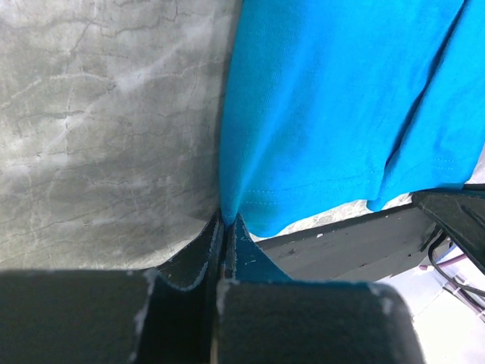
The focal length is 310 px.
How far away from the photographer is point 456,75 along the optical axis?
16.3cm

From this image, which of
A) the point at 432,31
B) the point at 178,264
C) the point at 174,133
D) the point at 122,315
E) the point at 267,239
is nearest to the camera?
the point at 122,315

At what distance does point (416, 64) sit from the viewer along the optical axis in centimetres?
14.7

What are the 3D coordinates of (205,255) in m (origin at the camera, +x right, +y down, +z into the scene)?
(-0.011, 0.022, 0.091)

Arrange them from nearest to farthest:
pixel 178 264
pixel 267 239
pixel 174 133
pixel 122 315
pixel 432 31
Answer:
pixel 122 315, pixel 178 264, pixel 174 133, pixel 432 31, pixel 267 239

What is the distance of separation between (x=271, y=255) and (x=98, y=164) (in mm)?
129

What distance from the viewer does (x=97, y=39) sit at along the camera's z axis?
8.1cm

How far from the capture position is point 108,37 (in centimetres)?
8.2

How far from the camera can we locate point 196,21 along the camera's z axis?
0.091 m

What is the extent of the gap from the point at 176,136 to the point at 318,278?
8.9 centimetres

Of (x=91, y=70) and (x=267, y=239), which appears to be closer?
(x=91, y=70)

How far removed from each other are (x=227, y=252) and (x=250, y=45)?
0.069 metres

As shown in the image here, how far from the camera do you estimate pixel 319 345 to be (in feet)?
0.096

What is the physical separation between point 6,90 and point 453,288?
32.44 inches

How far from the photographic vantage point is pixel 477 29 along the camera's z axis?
0.150 m

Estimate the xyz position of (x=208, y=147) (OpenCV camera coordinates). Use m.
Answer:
(-0.014, -0.014, 0.122)

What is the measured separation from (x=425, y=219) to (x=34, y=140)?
33.7cm

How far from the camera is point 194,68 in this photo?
0.326ft

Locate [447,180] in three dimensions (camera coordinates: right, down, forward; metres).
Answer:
(0.150, -0.001, 0.222)

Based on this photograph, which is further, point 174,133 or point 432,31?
point 432,31

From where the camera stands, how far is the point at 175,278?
0.235 ft

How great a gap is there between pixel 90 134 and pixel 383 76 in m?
0.126

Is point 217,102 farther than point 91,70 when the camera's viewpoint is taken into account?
Yes
